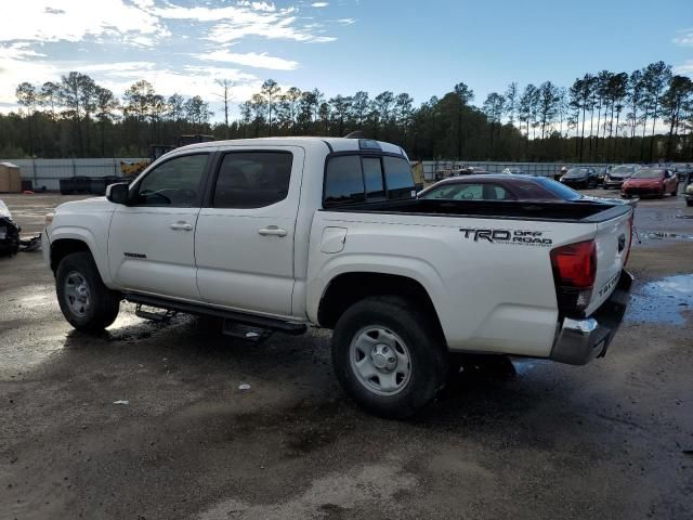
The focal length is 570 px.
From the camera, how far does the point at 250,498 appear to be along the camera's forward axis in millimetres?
3152

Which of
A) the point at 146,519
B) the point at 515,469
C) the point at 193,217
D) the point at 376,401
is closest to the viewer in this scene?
the point at 146,519

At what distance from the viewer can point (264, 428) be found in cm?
403

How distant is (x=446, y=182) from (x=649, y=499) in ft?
27.3

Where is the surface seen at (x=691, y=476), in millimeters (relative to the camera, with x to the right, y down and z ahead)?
(2019, 1265, 3361)

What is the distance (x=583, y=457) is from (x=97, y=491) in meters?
2.91

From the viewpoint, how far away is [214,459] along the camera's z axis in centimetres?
358

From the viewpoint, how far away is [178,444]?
377 cm

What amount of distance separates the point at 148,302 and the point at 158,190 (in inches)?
42.7

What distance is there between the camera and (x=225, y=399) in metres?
4.54

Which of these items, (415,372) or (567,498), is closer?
(567,498)

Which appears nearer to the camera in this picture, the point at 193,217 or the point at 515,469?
the point at 515,469

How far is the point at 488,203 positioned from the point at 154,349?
11.8 ft

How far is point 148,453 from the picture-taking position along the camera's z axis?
365 cm

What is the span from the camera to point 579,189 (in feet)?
128

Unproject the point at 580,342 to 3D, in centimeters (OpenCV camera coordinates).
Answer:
(138, 49, 337)

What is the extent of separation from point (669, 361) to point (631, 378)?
2.35 feet

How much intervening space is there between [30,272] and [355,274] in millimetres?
7904

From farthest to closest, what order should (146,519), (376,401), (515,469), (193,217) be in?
(193,217) > (376,401) > (515,469) > (146,519)

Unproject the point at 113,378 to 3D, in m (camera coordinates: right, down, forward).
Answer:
(-2.02, 1.03, 4.97)

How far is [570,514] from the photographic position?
9.87ft

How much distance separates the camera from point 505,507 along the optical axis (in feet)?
10.1
